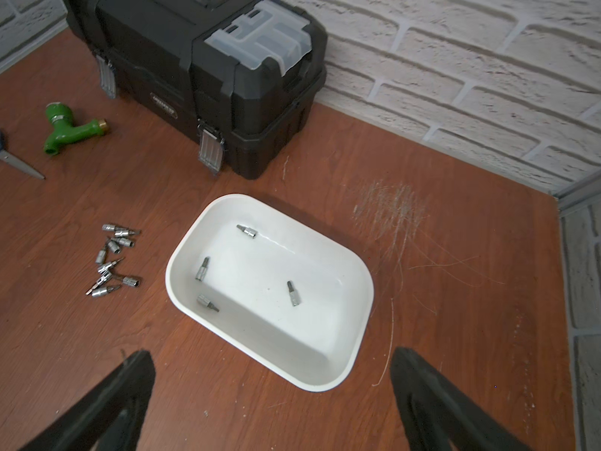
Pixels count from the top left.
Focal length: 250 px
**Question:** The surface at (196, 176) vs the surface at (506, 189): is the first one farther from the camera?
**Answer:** no

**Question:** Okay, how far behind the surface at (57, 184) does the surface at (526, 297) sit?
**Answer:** Around 7.1 cm, I think.

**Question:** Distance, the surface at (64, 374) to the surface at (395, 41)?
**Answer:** Roughly 66.9 cm.

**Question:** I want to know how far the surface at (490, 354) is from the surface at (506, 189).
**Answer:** Around 29.8 cm.

